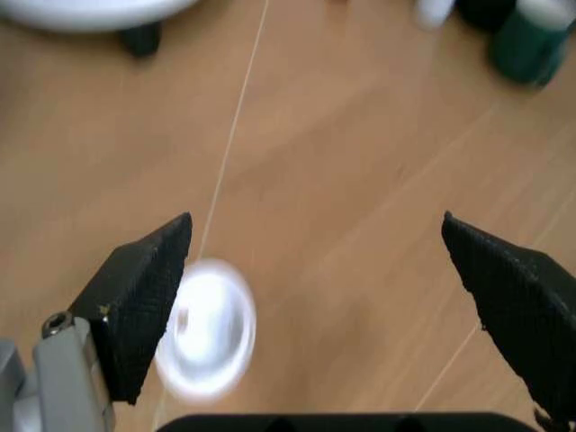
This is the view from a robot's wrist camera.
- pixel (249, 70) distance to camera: 46.3 centimetres.
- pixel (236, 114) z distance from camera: 42.0 centimetres.
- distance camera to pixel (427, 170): 40.7 centimetres.
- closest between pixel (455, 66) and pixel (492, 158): Pixel (492, 158).
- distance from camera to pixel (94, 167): 36.2 centimetres.
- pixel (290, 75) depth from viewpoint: 46.5 centimetres.
